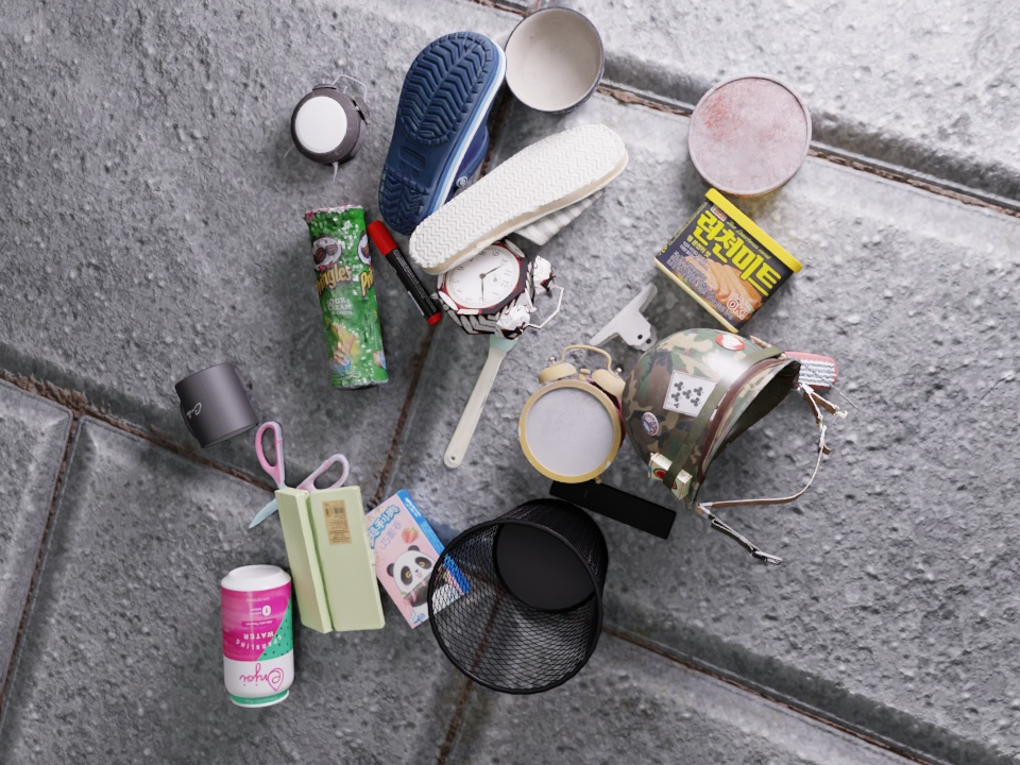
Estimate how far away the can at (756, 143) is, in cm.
107.7
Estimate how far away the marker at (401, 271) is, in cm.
120.3
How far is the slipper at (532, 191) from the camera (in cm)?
112.2
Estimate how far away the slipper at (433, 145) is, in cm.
114.5
